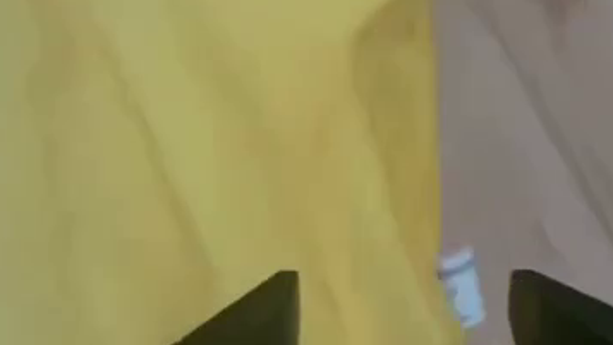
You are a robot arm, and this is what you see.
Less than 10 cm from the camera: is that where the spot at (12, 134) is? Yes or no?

no

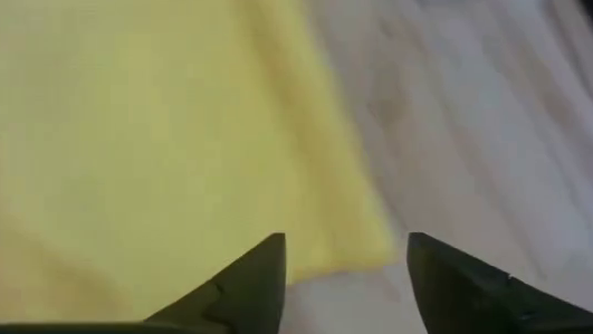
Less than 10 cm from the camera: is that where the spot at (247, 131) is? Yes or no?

no

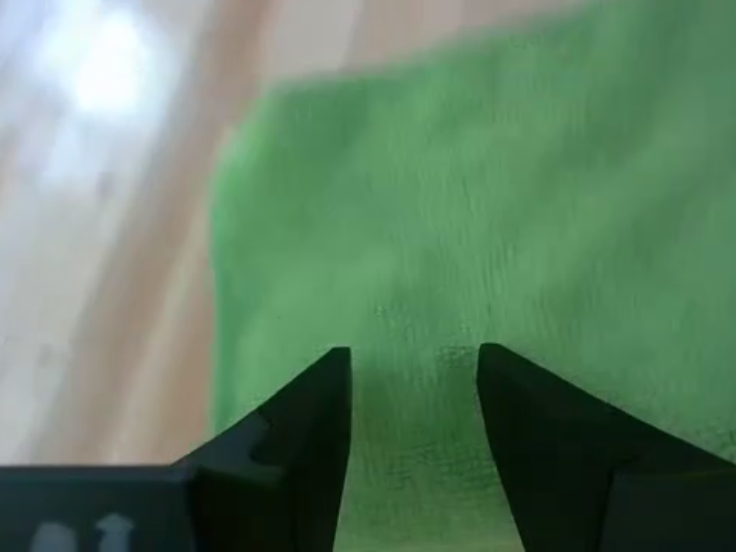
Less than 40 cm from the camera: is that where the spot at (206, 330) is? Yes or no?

yes

